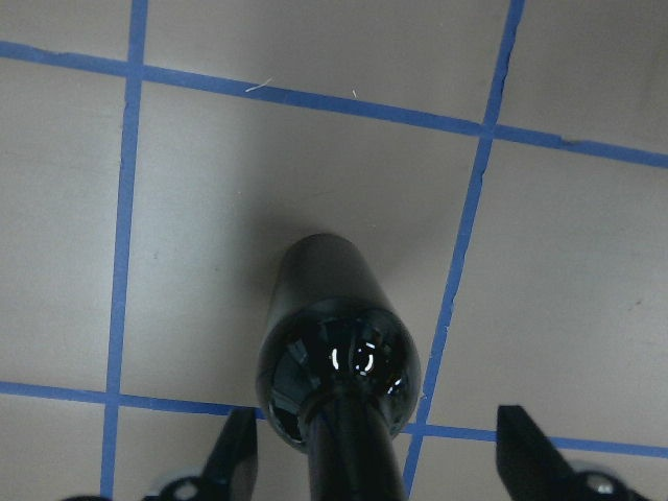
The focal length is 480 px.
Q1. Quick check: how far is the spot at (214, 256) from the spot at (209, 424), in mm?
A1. Roughly 136 mm

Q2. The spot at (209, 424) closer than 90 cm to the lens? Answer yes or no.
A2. Yes

